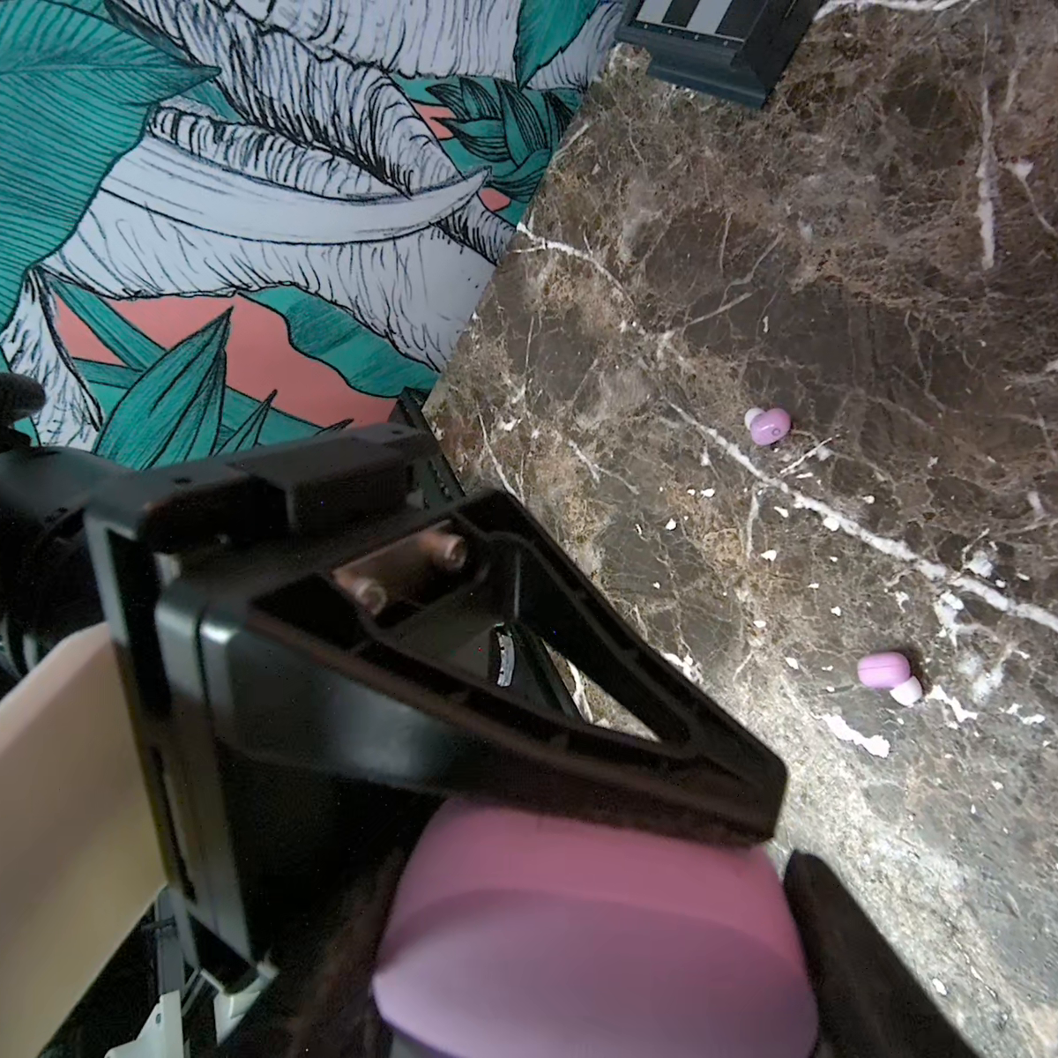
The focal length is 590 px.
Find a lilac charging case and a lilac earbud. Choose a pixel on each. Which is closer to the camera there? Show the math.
Lilac charging case: at (572, 938), depth ~ 7.2 cm
Lilac earbud: at (766, 424), depth ~ 32.1 cm
Depths: 7.2 < 32.1
Closer to the camera: lilac charging case
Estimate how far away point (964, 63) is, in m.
0.288
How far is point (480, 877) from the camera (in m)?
0.073
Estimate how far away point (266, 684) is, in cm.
8.1
